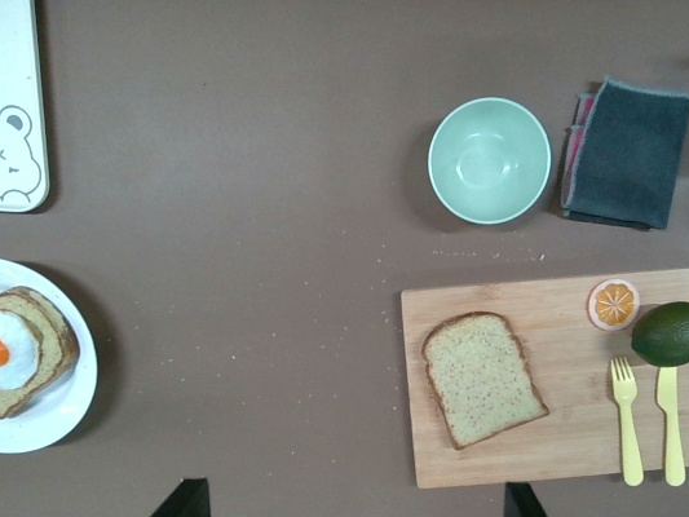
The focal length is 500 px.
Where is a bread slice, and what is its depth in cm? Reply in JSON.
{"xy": [485, 393], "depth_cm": 55.3}
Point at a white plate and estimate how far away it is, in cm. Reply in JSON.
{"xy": [53, 412], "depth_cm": 57.5}
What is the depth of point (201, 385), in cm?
58.9
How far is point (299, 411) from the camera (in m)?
0.59
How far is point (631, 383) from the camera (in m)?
0.55
